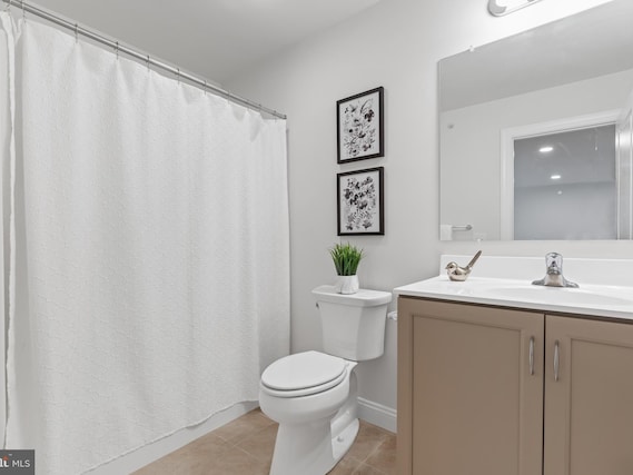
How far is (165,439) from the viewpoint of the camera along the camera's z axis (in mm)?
1656

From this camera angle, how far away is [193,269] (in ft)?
5.80

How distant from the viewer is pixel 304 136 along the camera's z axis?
226cm

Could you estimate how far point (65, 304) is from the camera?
131 centimetres

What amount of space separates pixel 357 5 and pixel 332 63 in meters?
0.33

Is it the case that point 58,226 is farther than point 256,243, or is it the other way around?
point 256,243

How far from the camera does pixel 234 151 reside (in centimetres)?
198

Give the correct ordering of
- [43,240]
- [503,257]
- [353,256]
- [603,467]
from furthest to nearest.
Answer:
1. [353,256]
2. [503,257]
3. [43,240]
4. [603,467]

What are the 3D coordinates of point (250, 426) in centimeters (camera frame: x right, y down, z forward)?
(-38, 110, 193)

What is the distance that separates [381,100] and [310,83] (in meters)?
0.58

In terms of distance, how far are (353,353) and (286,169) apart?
130cm

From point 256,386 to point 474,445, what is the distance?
1.35 metres

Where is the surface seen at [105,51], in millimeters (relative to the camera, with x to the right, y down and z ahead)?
(-913, -800, 1435)

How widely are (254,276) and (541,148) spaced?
1.61 meters

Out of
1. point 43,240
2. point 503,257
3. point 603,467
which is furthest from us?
point 503,257

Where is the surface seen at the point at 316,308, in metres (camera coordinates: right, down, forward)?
(0.00, 0.47, 2.22)

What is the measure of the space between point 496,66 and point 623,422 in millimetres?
1440

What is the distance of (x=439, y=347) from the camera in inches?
46.0

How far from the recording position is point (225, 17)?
1986mm

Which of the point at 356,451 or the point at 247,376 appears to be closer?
the point at 356,451

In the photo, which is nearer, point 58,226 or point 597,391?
point 597,391

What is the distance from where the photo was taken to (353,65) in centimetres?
201

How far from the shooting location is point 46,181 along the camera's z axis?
1.27m
